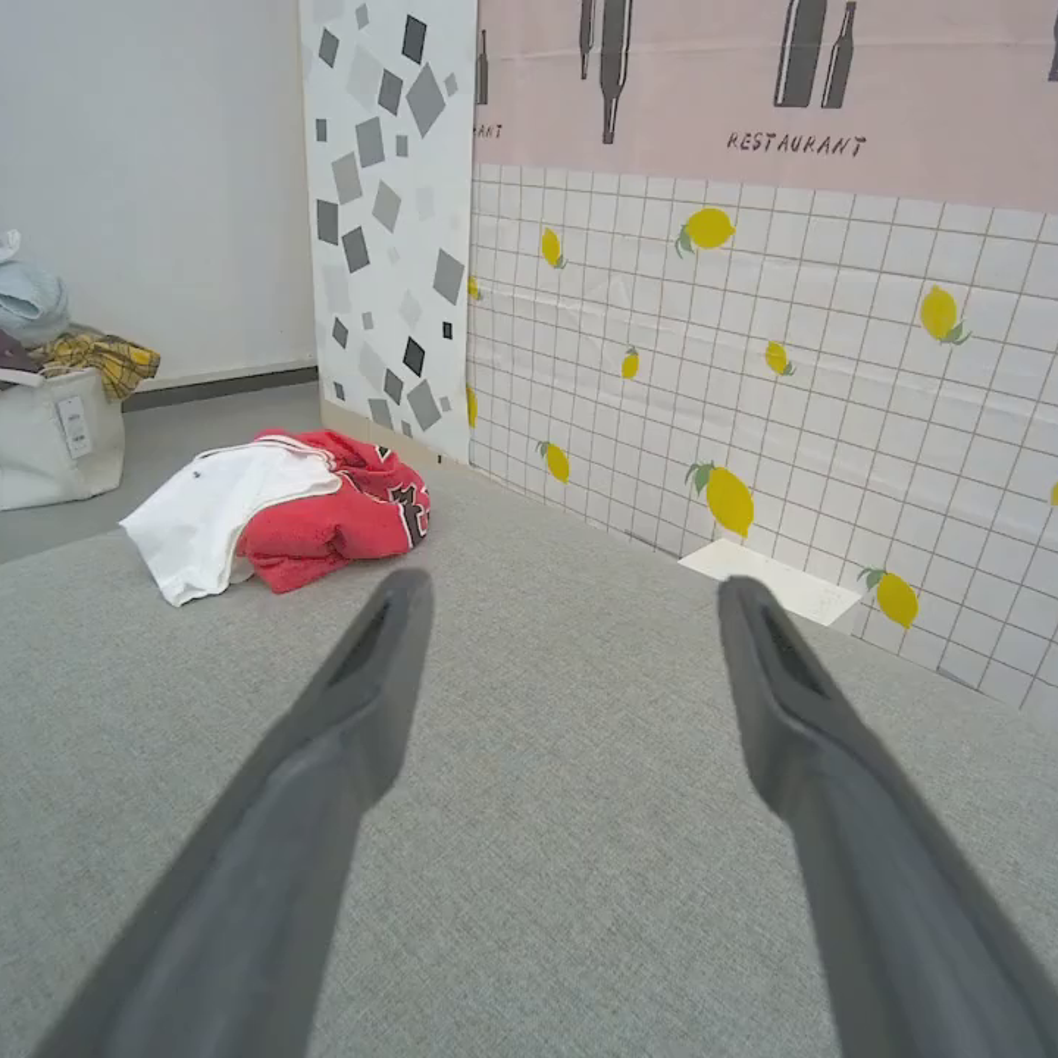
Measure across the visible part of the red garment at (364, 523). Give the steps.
Physical span ≈ 10.7 cm
Edge pixels: (272, 505), (425, 536)
Apparent span = √((425 - 272)² + (536 - 505)²) = 156 px
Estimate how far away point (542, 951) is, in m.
0.25
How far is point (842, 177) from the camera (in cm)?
82.2
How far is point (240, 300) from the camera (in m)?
1.95
